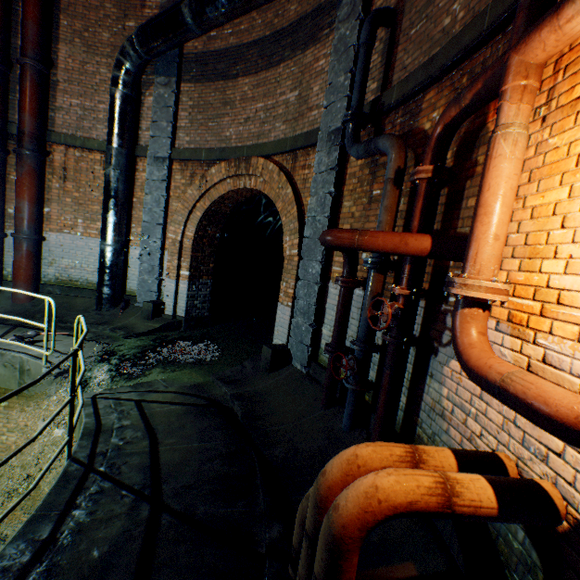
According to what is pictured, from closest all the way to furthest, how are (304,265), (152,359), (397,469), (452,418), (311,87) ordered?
1. (397,469)
2. (452,418)
3. (304,265)
4. (311,87)
5. (152,359)

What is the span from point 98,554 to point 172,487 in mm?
776

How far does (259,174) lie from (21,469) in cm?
798

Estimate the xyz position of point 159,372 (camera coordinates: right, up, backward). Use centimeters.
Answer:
(-264, -168, -603)

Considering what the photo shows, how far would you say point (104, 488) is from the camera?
2893mm

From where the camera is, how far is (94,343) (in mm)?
6566

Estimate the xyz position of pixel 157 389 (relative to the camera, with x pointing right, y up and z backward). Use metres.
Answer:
(-2.20, -1.66, -4.94)

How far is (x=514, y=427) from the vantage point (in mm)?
1943

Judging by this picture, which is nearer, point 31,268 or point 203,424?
point 203,424

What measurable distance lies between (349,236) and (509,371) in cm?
181

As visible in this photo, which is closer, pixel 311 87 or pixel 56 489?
pixel 56 489

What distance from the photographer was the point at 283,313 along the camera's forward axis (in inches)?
242

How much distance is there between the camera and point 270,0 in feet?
17.1

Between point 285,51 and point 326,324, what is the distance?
6.00 m

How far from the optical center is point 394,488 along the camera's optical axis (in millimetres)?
1497

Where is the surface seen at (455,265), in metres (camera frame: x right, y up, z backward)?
(1.56, 0.23, -2.78)

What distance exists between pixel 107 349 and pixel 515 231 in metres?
7.23

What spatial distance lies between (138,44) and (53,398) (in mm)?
7957

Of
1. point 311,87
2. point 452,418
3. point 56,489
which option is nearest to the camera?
point 452,418

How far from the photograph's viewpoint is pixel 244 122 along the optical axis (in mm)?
7271

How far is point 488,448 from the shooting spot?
84.1 inches

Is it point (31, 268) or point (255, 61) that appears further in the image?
point (31, 268)

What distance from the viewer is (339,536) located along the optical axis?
148cm
